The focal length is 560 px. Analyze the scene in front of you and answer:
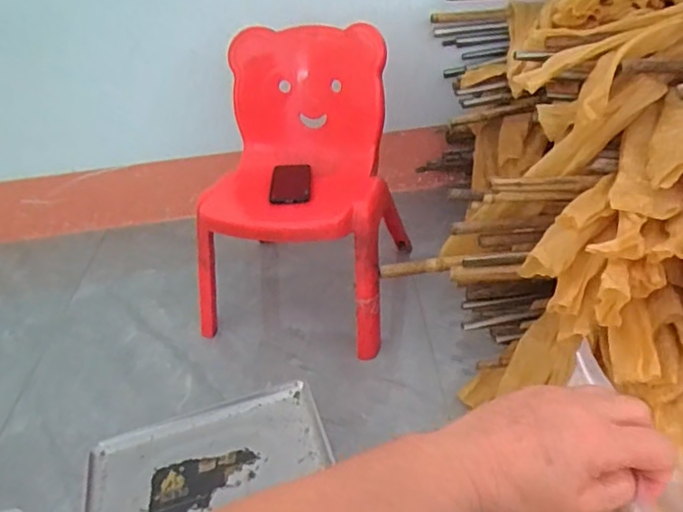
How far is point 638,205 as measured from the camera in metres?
0.690

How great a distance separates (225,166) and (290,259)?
1.454 feet

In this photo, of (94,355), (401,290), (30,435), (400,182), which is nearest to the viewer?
(30,435)

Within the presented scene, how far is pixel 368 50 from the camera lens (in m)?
1.049

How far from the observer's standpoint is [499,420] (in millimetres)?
335

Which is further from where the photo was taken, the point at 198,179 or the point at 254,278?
the point at 198,179

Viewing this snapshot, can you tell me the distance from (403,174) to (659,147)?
2.730 ft

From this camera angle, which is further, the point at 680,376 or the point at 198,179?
the point at 198,179

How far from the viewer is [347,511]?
0.933 ft

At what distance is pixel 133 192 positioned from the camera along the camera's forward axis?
60.52 inches

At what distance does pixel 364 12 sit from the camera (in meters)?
1.321

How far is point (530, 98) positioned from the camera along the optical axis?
1120mm

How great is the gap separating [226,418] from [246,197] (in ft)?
1.614

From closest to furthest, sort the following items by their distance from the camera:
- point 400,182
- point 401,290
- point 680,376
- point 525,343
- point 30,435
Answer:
point 680,376 < point 525,343 < point 30,435 < point 401,290 < point 400,182

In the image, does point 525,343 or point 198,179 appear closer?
point 525,343

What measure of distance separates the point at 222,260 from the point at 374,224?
0.441 meters

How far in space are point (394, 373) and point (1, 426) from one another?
29.12 inches

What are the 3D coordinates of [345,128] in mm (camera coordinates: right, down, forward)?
(7, -257, 1131)

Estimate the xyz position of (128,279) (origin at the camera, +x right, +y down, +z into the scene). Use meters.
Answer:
(-0.517, 0.058, 1.362)

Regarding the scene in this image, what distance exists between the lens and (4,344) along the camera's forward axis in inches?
48.06

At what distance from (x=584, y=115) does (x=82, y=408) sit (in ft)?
3.233

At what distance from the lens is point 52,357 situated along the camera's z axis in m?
1.192

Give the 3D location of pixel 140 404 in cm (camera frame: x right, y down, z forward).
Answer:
(-37.2, 27.5, 103.8)
